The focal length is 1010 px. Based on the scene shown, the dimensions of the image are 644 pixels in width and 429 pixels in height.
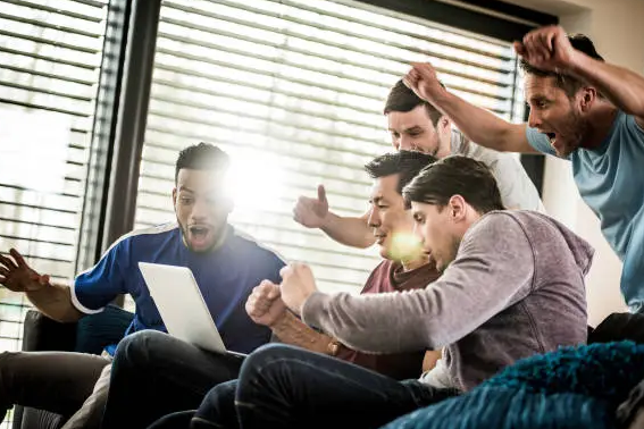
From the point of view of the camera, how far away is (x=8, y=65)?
3.57 metres

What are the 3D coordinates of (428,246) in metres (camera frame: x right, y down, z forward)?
(0.21, 0.06, 2.01)

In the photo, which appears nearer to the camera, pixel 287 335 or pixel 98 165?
pixel 287 335

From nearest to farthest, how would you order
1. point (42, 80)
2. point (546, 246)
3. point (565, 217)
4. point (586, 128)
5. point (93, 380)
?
point (546, 246) → point (586, 128) → point (93, 380) → point (42, 80) → point (565, 217)

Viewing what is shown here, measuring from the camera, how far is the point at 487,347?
1815 millimetres

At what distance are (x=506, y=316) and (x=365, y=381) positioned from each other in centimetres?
29

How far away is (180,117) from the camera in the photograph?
3819mm

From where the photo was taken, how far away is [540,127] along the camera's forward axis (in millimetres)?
2370

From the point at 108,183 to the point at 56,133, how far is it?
258mm

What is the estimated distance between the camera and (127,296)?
3.82 metres

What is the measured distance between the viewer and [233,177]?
153 inches

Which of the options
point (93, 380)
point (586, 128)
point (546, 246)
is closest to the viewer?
point (546, 246)

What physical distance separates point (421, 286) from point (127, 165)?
5.60 ft

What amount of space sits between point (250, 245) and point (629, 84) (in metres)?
1.29

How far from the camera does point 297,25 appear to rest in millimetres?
4072

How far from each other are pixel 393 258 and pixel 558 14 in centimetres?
243

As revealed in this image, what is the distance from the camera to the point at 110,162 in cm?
367

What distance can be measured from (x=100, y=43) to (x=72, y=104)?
25cm

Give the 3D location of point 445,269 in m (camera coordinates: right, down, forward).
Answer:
(0.24, 0.11, 1.95)

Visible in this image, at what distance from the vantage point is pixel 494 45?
450 cm

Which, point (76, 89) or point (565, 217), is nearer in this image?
point (76, 89)

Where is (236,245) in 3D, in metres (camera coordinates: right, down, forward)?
(-0.25, 0.09, 2.99)

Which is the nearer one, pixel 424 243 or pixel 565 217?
pixel 424 243
